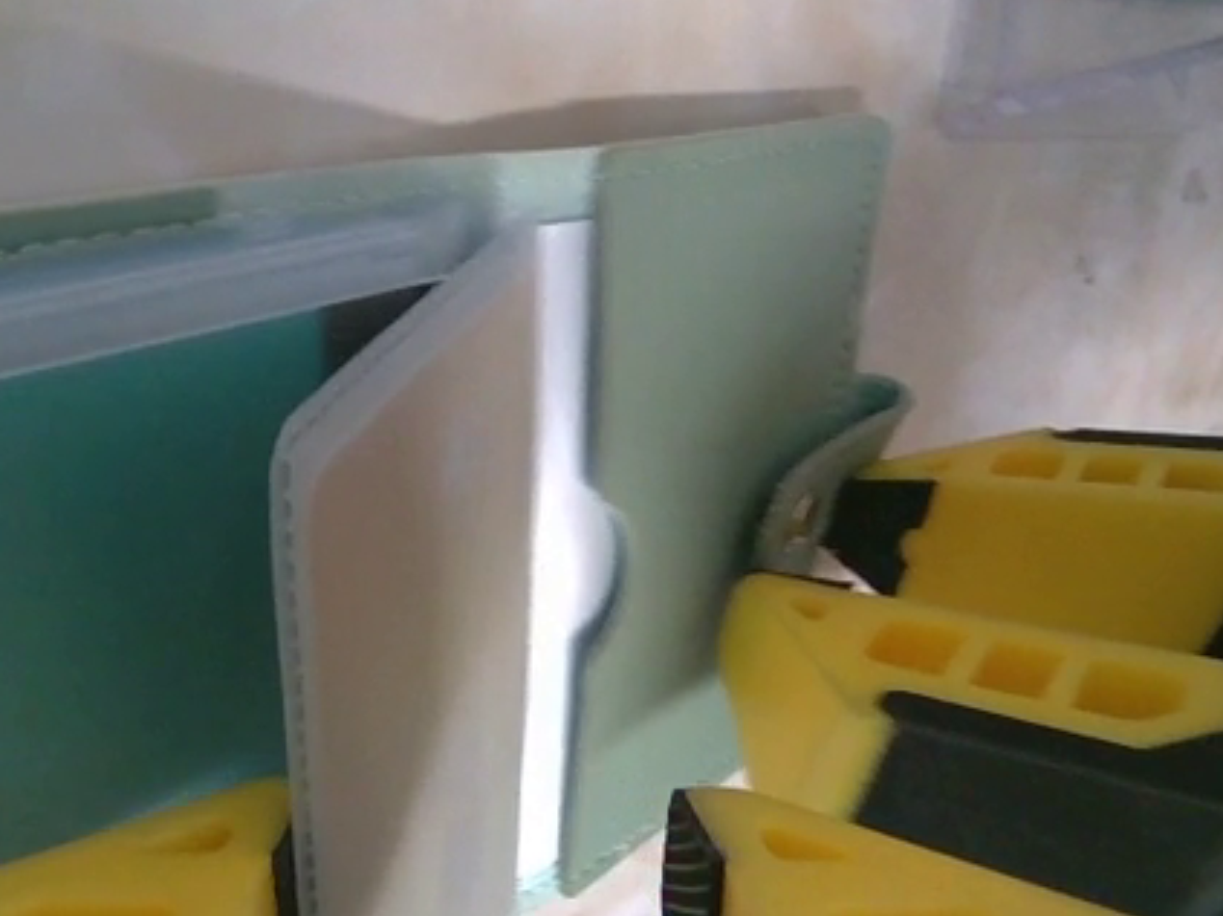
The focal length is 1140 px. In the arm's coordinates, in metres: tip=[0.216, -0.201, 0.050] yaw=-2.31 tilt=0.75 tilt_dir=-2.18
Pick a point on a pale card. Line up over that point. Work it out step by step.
Pale card: pixel (423, 585)
Going straight down, the gripper lands at: (424, 778)
Offset right in the picture: about 0.002 m
Offset up in the picture: about 0.018 m
Picture right, in the arm's axes = (cos(yaw), sin(yaw)) = (cos(-2.31), sin(-2.31)) = (-0.674, -0.739)
Picture up, in the arm's axes = (-sin(yaw), cos(yaw)) = (0.739, -0.674)
Move = offset right * picture right + offset up * picture up = 0.002 * (-0.674, -0.739) + 0.018 * (0.739, -0.674) = (0.012, -0.014) m
New position = tip + move = (0.216, -0.201) + (0.012, -0.014) = (0.228, -0.215) m
Distance to move = sqrt(0.012^2 + (-0.014)^2) = 0.018 m
Lined up before moving (within 0.02 m)? 0.018 < 0.02, so yes
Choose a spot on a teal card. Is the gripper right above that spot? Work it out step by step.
Teal card: pixel (93, 585)
Going straight down, the gripper lands at: (424, 778)
Offset right in the picture: about -0.019 m
Offset up in the picture: about 0.018 m
Picture right, in the arm's axes = (cos(yaw), sin(yaw)) = (cos(-2.31), sin(-2.31)) = (-0.674, -0.739)
Picture up, in the arm's axes = (-sin(yaw), cos(yaw)) = (0.739, -0.674)
Move = offset right * picture right + offset up * picture up = -0.019 * (-0.674, -0.739) + 0.018 * (0.739, -0.674) = (0.026, 0.002) m
New position = tip + move = (0.216, -0.201) + (0.026, 0.002) = (0.242, -0.199) m
Distance to move = sqrt(0.026^2 + 0.002^2) = 0.026 m
Lined up (within 0.02 m)? 0.026 >= 0.02, so no
